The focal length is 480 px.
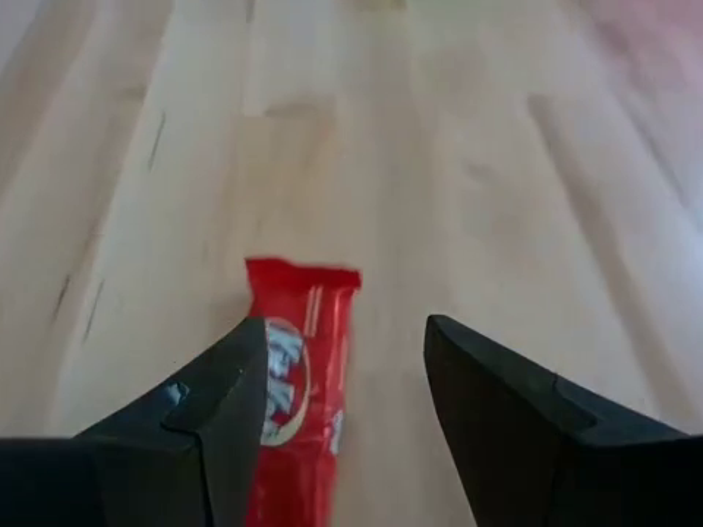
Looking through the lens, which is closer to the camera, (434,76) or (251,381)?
(251,381)

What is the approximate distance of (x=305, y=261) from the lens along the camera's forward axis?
0.172 m

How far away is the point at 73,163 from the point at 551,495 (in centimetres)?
20.8

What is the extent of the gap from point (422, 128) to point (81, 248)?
15.3 centimetres

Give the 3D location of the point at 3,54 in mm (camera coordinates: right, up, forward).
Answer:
(-187, 112, 238)

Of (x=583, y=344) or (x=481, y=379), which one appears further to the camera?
(x=583, y=344)

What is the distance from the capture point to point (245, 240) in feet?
0.578

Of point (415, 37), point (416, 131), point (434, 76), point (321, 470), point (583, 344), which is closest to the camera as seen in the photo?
point (321, 470)

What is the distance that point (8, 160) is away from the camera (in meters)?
0.193

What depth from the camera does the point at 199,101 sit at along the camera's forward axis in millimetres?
223

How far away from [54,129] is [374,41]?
169mm

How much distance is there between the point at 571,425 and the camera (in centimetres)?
6.3

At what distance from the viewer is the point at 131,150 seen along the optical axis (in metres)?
0.201

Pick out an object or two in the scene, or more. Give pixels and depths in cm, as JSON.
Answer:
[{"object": "red-wrapped candy bar", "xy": [305, 352], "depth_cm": 13.6}]

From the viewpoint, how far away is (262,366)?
9.0 centimetres

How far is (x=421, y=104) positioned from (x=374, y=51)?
50mm

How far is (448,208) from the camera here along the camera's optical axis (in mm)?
192

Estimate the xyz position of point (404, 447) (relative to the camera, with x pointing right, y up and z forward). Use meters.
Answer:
(0.015, -0.052, 0.137)
